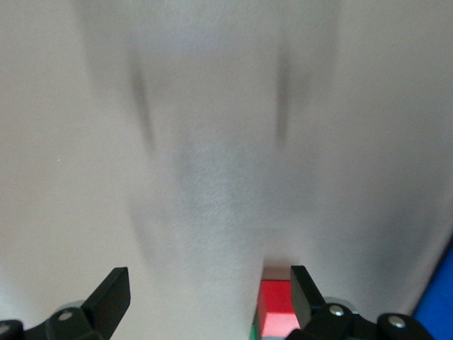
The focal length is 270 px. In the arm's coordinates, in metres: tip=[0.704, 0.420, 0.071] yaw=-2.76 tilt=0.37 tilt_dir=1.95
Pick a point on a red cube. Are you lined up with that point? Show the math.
Red cube: at (279, 310)
Where the gripper would land: (213, 203)
Offset right in the image ≈ 0.054 m
Offset up in the image ≈ -0.090 m
Image right, in the arm's axes = (cos(yaw), sin(yaw)) = (cos(-2.76), sin(-2.76)) = (-0.928, -0.372)
Image up, in the arm's axes = (-sin(yaw), cos(yaw)) = (0.372, -0.928)
Move = offset right × image right + offset up × image up = 0.054 × (-0.928, -0.372) + (-0.090) × (0.372, -0.928) = (-0.084, 0.063) m
Goal = tip + move = (0.704, 0.420) + (-0.084, 0.063) = (0.620, 0.483) m
Length of the move = √((-0.084)² + 0.063²) = 0.105 m
Lined up (within 0.02 m)? 0.105 ≥ 0.02, so no
